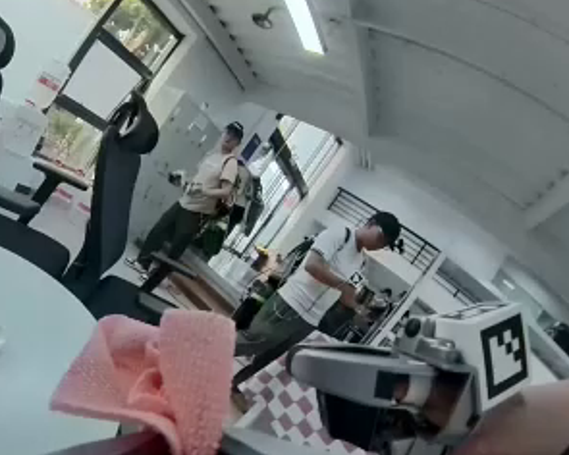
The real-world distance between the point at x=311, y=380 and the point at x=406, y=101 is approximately 3.13 metres.
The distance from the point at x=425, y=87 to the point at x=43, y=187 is 2.85 metres.
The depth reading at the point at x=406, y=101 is 2.79 metres.
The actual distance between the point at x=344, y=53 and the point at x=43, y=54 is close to 2.92 metres.
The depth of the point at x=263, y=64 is 3.77 metres.
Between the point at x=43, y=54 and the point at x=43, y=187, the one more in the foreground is the point at x=43, y=187.
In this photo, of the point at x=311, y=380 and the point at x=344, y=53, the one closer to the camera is the point at x=311, y=380.
